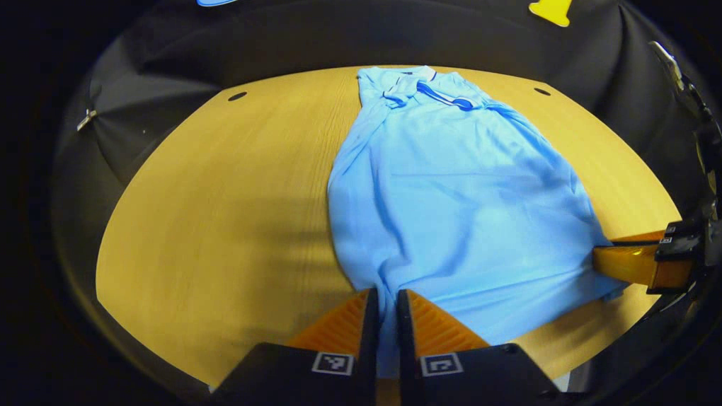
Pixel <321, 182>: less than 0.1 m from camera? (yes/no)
no
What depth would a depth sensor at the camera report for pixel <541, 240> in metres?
It's about 0.153 m away.
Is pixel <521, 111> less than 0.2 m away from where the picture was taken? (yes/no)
no
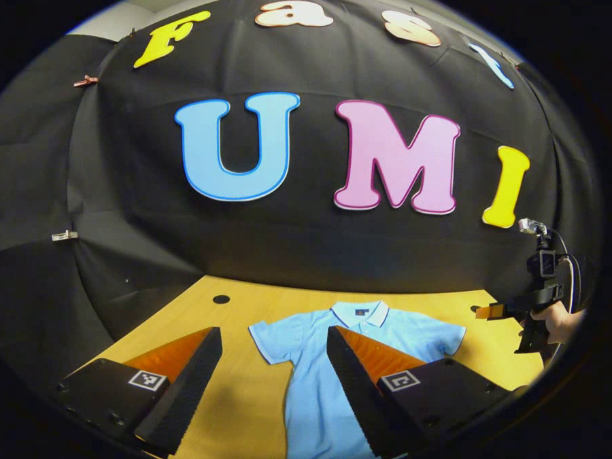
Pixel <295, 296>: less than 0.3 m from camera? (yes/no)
no
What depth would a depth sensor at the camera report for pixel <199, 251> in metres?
It's about 0.651 m away.
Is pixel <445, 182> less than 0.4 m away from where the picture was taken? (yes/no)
no
